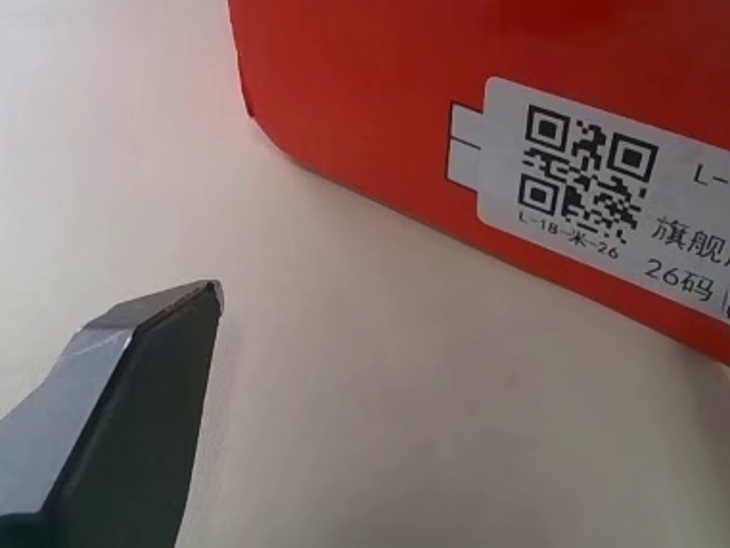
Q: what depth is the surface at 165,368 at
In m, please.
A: 0.085 m.
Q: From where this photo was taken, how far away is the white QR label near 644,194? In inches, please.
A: 4.2 in.
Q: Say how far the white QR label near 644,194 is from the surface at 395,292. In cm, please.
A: 4.6 cm.
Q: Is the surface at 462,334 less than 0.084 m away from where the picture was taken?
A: No.
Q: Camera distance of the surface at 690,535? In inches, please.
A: 4.0 in.
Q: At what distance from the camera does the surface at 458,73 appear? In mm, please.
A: 112 mm.
